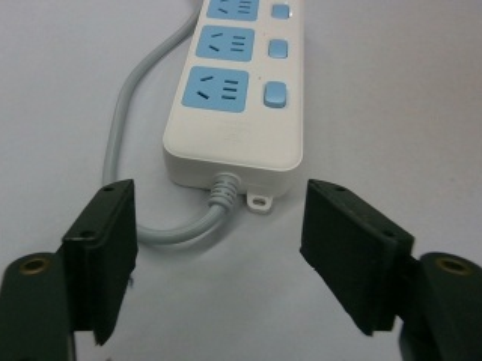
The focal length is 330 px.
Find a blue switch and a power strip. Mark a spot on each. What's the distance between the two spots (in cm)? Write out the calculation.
Blue switch: pixel (274, 98), depth ≈ 17.9 cm
Power strip: pixel (232, 134), depth ≈ 17.0 cm
Difference across the image ≈ 3.2 cm
Depth difference = 17.9 - 17.0 = 0.9 cm
Distance = √(difference across the image² + depth difference²) = √(3.2² + 0.9²) = 3.3 cm
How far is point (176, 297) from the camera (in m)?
0.153
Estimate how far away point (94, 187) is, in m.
0.186
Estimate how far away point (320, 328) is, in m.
0.145
